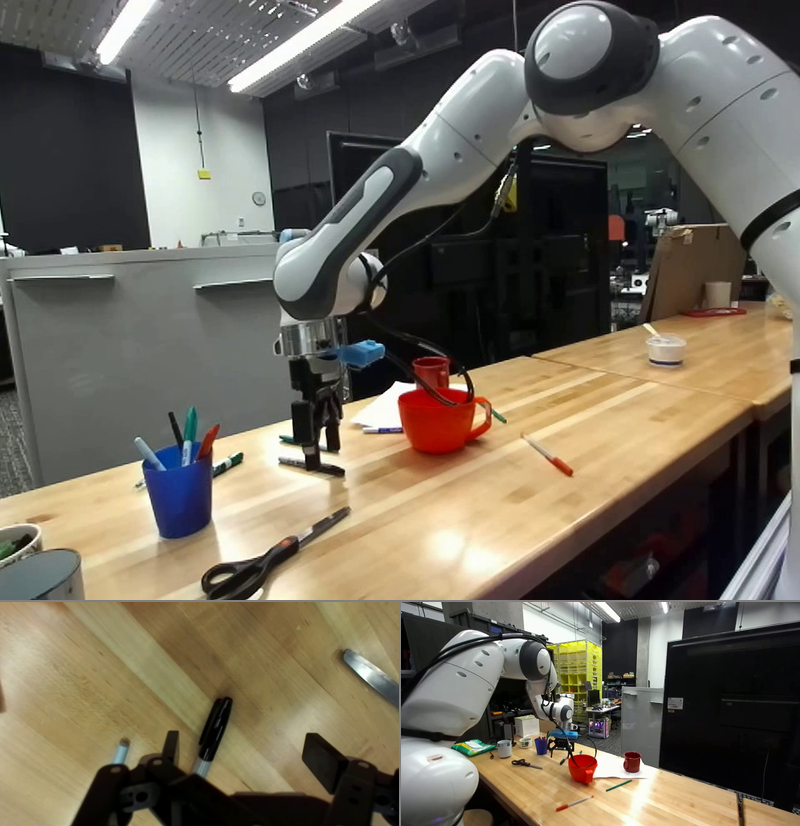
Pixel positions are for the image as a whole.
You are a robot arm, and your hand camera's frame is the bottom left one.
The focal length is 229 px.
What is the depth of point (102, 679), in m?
0.160
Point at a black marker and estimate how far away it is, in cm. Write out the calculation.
Pixel: (214, 730)
Edges: (202, 732), (221, 740)
Apparent size = sqrt((221 - 202)^2 + (740 - 732)^2) = 21 px
Real size ≈ 1.6 cm
Distance from the camera = focal length * real size / apparent size = 229 * 1.6 / 21 = 17.4 cm
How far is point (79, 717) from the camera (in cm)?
16.3
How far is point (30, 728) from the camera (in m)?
0.160
